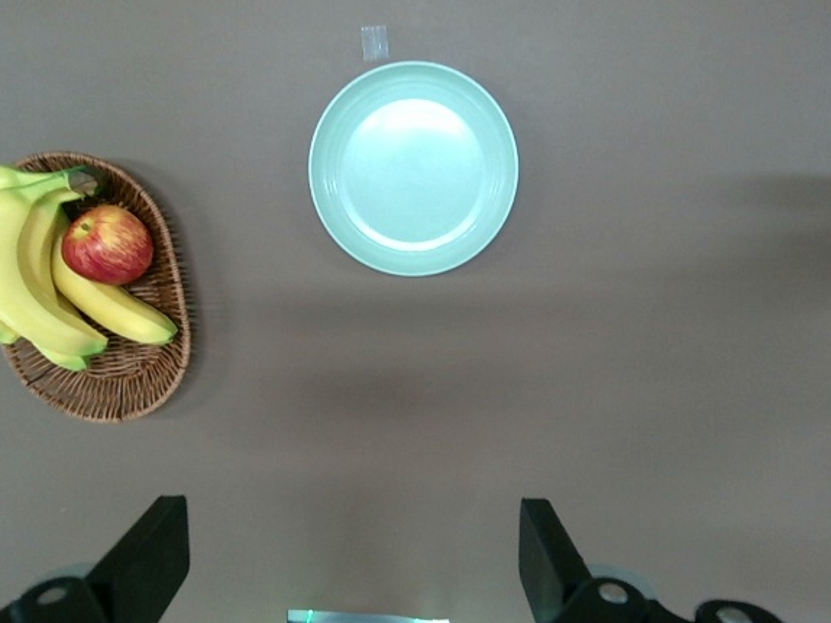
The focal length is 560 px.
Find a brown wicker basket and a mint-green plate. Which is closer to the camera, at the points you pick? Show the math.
Brown wicker basket: pixel (128, 381), depth ≈ 60.3 cm
Mint-green plate: pixel (413, 154), depth ≈ 54.1 cm
Comparison: 54.1 < 60.3
Closer to the camera: mint-green plate
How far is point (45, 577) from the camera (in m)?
0.68
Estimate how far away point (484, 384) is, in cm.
59.2
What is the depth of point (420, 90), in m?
0.53
